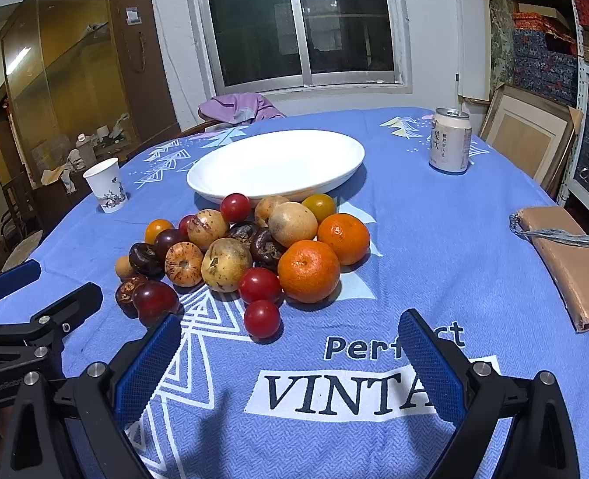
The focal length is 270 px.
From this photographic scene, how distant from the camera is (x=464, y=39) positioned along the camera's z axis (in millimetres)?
922

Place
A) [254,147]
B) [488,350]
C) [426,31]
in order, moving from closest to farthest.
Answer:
[488,350], [254,147], [426,31]

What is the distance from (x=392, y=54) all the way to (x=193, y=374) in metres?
1.677

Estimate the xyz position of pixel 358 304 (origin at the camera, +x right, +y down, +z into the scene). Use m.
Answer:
(0.048, 0.048, 0.194)

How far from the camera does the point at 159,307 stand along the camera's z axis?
18.6cm

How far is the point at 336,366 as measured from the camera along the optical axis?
0.516 feet

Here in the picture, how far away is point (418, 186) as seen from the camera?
0.326 metres

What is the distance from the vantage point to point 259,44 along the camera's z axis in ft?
4.157

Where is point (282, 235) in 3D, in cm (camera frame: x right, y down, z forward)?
(-1.0, -0.3, 21.4)

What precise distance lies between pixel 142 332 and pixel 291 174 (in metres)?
0.285

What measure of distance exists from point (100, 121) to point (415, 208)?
172.5 cm

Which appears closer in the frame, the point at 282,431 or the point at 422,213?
the point at 282,431

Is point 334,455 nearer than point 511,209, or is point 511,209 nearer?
point 334,455

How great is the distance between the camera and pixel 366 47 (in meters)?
1.212

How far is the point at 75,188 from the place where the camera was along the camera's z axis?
111.0 cm

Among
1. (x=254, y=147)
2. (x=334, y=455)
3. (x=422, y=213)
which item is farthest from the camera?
(x=254, y=147)

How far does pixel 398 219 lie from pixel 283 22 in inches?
59.26

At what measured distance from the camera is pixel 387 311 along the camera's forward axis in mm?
187

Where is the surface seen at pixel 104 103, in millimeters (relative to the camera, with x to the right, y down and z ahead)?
(-1010, -720, 1037)

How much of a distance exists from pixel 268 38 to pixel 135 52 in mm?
749

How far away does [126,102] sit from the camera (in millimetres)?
978

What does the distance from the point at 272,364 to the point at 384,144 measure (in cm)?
42.2

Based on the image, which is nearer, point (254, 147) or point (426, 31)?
point (254, 147)
